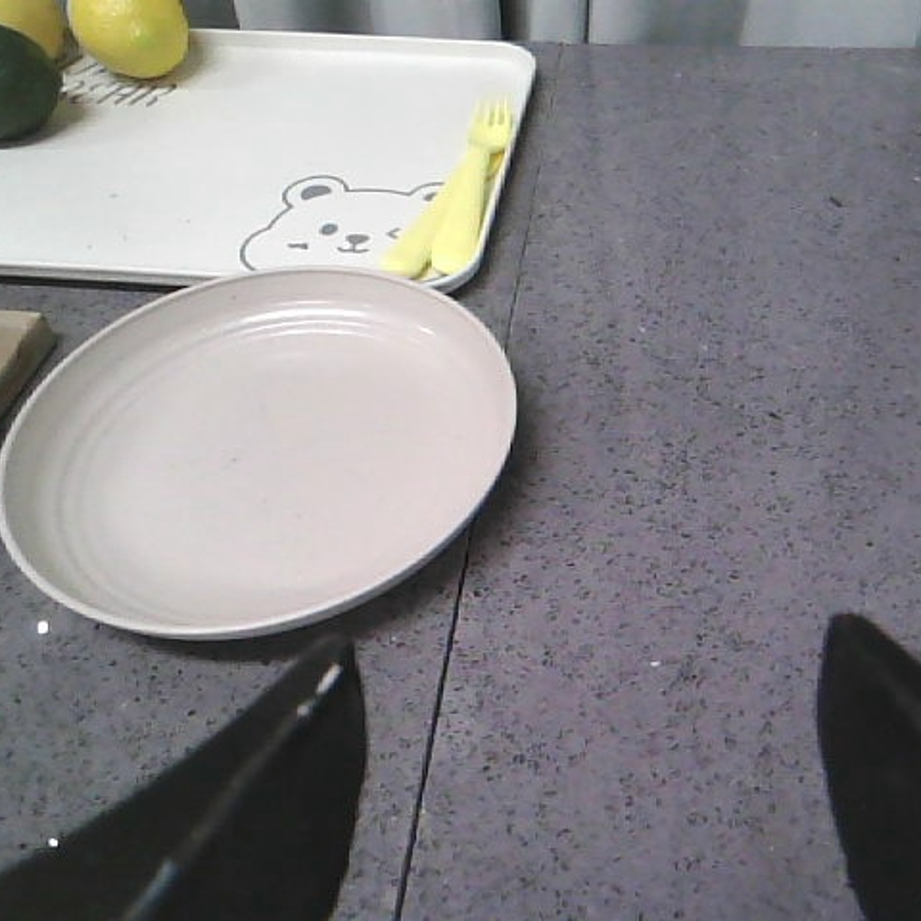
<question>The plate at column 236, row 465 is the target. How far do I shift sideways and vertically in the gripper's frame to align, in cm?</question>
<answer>left: 15.0 cm, down: 7.9 cm</answer>
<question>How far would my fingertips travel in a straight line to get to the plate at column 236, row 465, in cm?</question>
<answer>approximately 31.8 cm</answer>
